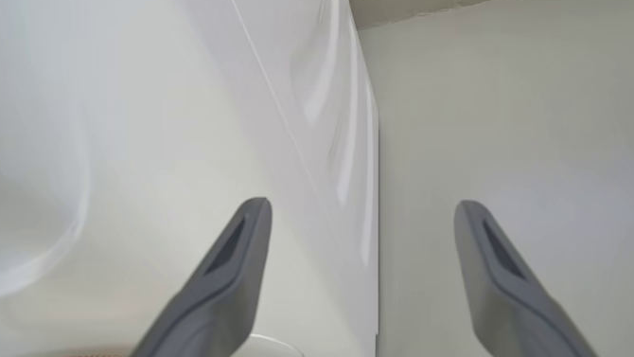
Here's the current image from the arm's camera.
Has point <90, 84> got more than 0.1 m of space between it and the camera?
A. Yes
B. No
A. Yes
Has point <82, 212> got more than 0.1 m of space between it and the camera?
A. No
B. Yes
B. Yes
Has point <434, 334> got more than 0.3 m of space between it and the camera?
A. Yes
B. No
A. Yes
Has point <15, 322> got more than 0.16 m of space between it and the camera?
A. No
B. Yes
B. Yes
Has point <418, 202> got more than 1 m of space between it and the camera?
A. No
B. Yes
A. No
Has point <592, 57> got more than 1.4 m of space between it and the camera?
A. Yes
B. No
B. No
